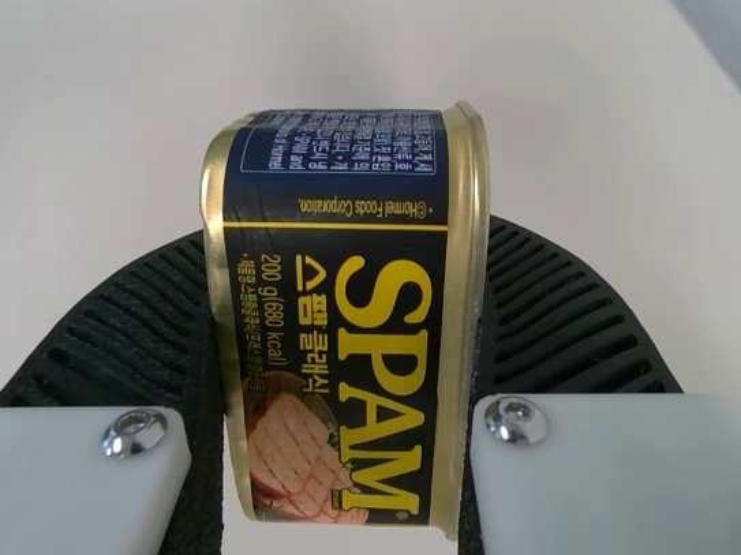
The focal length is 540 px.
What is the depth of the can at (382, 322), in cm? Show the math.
True size: about 4.4 cm
Opposite edges: (217, 322), (476, 322)
Apparent size = 476 - 217 = 259 px
Distance = focal length * true size / apparent size = 540 * 4.4 / 259 = 9.2 cm
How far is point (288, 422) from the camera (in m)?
0.098
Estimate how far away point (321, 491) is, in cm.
10.4
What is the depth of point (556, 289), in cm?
9.3
